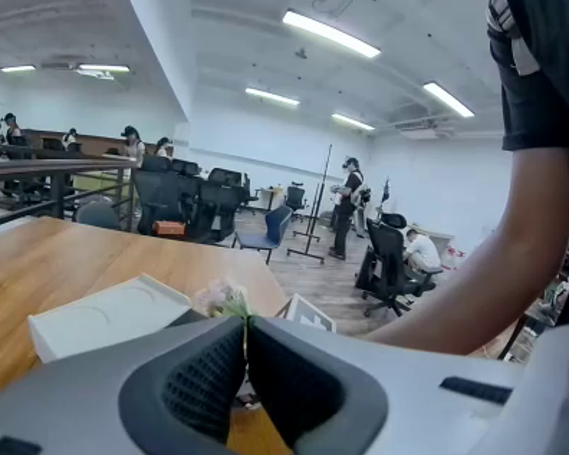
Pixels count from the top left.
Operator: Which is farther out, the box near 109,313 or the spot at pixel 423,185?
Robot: spot at pixel 423,185
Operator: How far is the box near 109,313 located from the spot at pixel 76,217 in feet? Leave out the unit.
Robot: 2.9
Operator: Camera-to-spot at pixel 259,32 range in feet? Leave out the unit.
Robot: 9.4
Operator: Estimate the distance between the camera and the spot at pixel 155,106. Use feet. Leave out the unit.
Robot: 15.2
